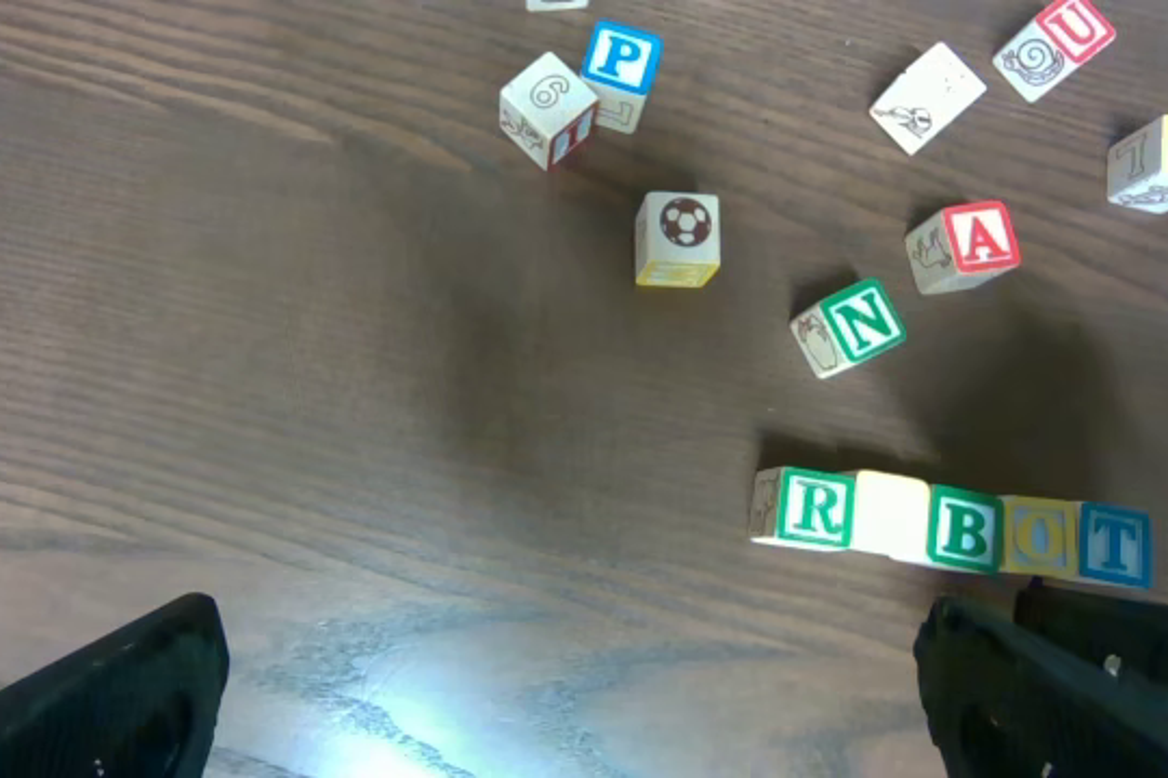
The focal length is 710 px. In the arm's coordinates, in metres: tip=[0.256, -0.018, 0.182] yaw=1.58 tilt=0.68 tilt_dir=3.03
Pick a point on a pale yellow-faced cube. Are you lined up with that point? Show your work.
Pale yellow-faced cube: at (678, 217)
Where the gripper would land if lowered vertically: (511, 574)
Gap right in the picture ~ 0.061 m
Gap up in the picture ~ 0.142 m
Picture right, in the arm's axes = (cos(yaw), sin(yaw)) = (cos(1.58), sin(1.58)) = (-0.009, 1.000)
Picture up, in the arm's axes = (-sin(yaw), cos(yaw)) = (-1.000, -0.009)
Move = gap right * picture right + gap up * picture up = 0.061 * (-0.009, 1.000) + 0.142 * (-1.000, -0.009) = (-0.143, 0.060) m
New position = tip + move = (0.256, -0.018) + (-0.143, 0.060) = (0.113, 0.042) m
Length of the move = sqrt((-0.143)**2 + 0.060**2) = 0.155 m
Lined up (within 0.02 m)? 0.155 >= 0.02, so no
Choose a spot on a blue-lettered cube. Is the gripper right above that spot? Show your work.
Blue-lettered cube: at (626, 50)
Where the gripper would land if lowered vertically: (511, 574)
Gap right in the picture ~ 0.041 m
Gap up in the picture ~ 0.217 m
Picture right, in the arm's axes = (cos(yaw), sin(yaw)) = (cos(1.58), sin(1.58)) = (-0.009, 1.000)
Picture up, in the arm's axes = (-sin(yaw), cos(yaw)) = (-1.000, -0.009)
Move = gap right * picture right + gap up * picture up = 0.041 * (-0.009, 1.000) + 0.217 * (-1.000, -0.009) = (-0.217, 0.039) m
New position = tip + move = (0.256, -0.018) + (-0.217, 0.039) = (0.039, 0.021) m
Length of the move = sqrt((-0.217)**2 + 0.039**2) = 0.220 m
Lined up (within 0.02 m)? 0.220 >= 0.02, so no
